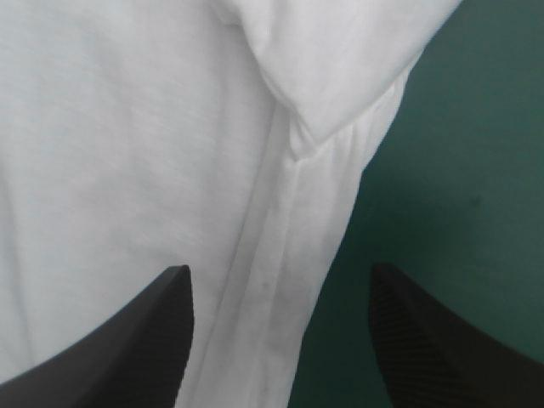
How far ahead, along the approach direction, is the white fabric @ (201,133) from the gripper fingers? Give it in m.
Roughly 0.055 m ahead of the tips.

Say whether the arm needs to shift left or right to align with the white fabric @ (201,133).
Looks like left.

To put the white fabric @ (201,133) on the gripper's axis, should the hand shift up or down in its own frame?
Shift up.

